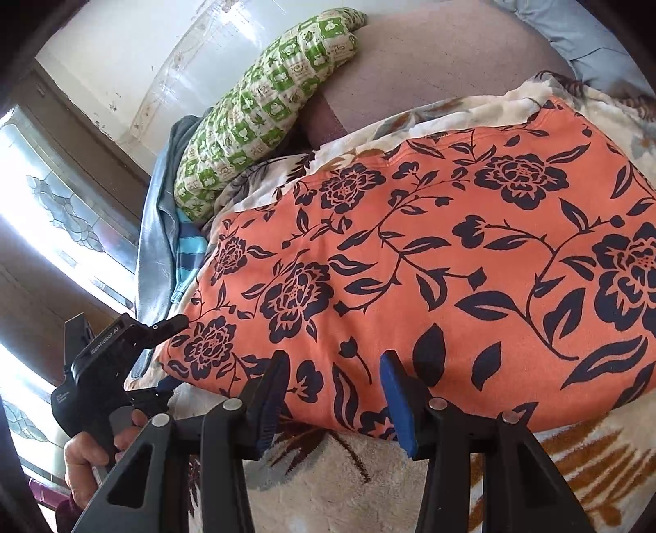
- how far between the surface at [318, 111] and the garment located at [431, 254]
Use cm.
- 39 cm
- The garment located at [431, 254] is how far from the camera? Use cm.
- 15 cm
- Estimate the distance that separates the surface at [420, 236] and the surface at [495, 422]. Use cm.
- 13 cm
- How far away from the viewer does the surface at [444, 142] sit? Use cm.
- 21 cm
- distance camera the surface at [366, 109]
Use cm.
- 35 cm
- Which one is closer to the lens, the surface at [318, 111] or the surface at [495, 422], in this image?
- the surface at [495, 422]
- Next: the surface at [420, 236] or the surface at [432, 383], which is closer to the camera?
- the surface at [432, 383]
- how far is the surface at [366, 109] from the surface at [444, 142] in real life
Use cm.
- 22 cm
